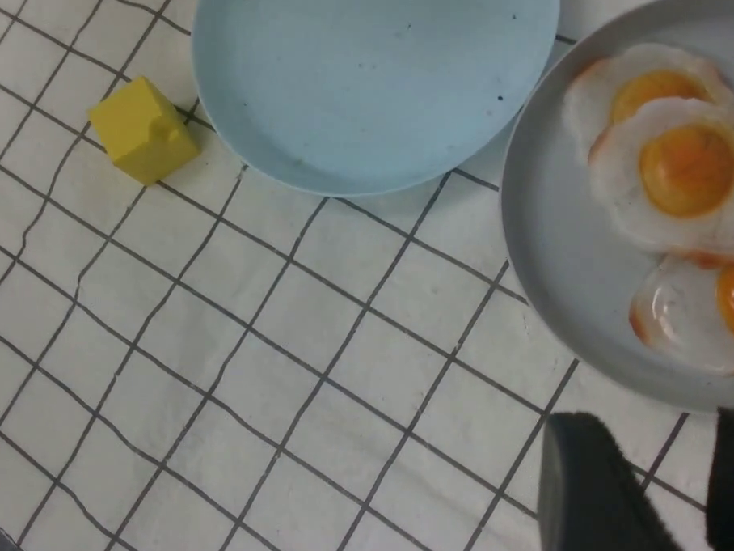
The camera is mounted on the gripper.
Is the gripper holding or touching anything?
The gripper does not appear to be holding anything.
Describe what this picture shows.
A yellow cube, an empty light blue plate and a grey plate with what look like fried eggs sit on a white cloth with a dark grid pattern, with dark gripper fingers at the lower right edge.
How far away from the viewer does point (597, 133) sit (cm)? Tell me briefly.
Around 33.7 centimetres.
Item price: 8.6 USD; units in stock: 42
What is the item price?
8.6 USD
